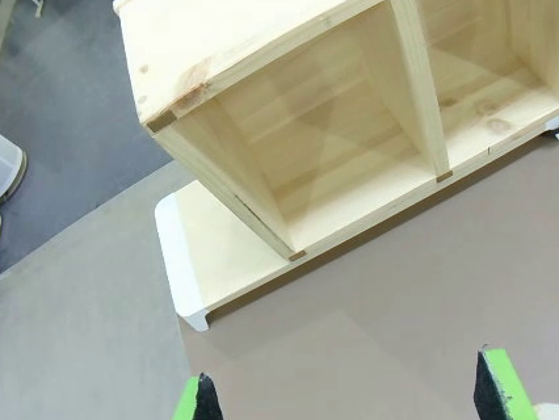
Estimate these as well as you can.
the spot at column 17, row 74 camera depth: 316 cm.
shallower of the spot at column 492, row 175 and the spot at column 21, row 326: The spot at column 492, row 175.
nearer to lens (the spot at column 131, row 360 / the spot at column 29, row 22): The spot at column 131, row 360.
